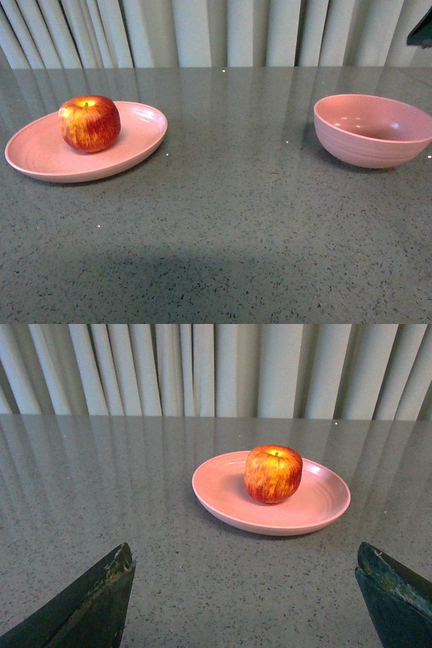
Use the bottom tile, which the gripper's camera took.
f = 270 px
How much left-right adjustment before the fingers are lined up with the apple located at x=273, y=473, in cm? 5.5 cm right
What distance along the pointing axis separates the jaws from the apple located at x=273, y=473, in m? 0.189 m
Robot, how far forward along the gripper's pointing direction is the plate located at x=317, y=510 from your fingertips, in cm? 19.1 cm
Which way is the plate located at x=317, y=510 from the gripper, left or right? right
